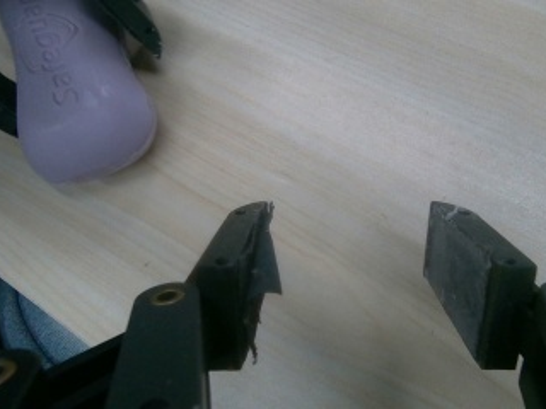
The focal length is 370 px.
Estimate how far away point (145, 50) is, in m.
0.160
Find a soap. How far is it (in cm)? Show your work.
Location: (74, 94)
Edge pixels: (18, 94), (132, 73)
Size in the image = sqrt((132 - 18)^2 + (94 - 73)^2) = 116 px
Actual size ≈ 3.8 cm
Depth = focal length * actual size / size in the image = 370 * 3.8 / 116 = 12.1 cm
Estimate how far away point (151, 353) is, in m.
0.054
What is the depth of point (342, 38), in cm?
14.6
